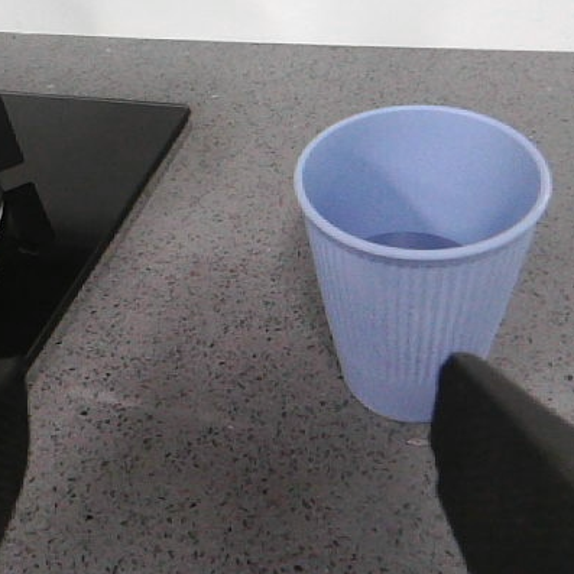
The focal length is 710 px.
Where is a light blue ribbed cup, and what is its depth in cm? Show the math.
Position in the image: (424, 197)
Endpoints: (345, 380), (451, 108)
Size in the image = √((451 − 345)² + (380 − 108)²) = 292 px
Actual size ≈ 11.6 cm
Distance = focal length × actual size ÷ size in the image = 710 × 11.6 ÷ 292 = 28.2 cm
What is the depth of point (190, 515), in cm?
27.3
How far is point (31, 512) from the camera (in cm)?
28.2
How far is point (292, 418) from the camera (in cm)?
29.9
